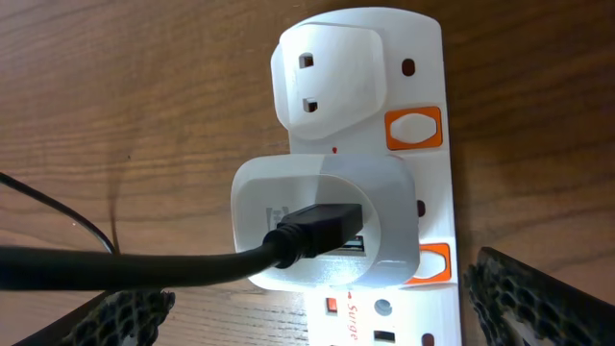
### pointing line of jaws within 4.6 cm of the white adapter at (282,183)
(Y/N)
Y

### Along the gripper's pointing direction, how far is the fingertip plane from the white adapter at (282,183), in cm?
It's 2.2 cm.

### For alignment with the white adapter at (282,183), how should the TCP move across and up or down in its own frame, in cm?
Move 0.7 cm to the left and 2.4 cm up.

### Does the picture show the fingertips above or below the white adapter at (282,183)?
The fingertips appear below the white adapter at (282,183) in the picture.

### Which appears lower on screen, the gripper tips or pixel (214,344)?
In the image, pixel (214,344) appears lower than the gripper tips.

